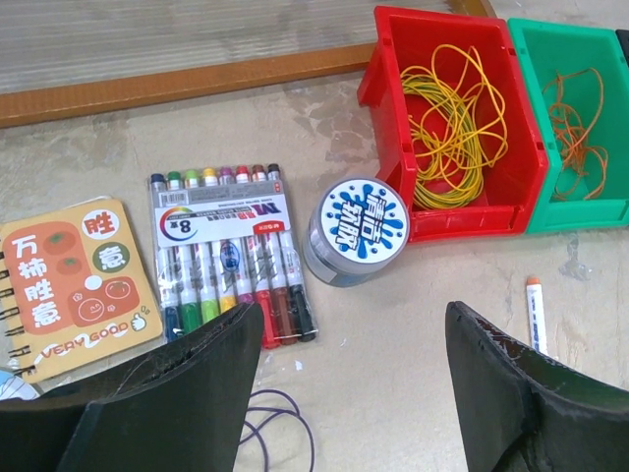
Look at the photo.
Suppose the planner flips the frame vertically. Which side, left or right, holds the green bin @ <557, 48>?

right

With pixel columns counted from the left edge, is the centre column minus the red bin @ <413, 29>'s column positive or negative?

negative

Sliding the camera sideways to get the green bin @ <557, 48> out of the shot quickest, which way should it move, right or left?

left

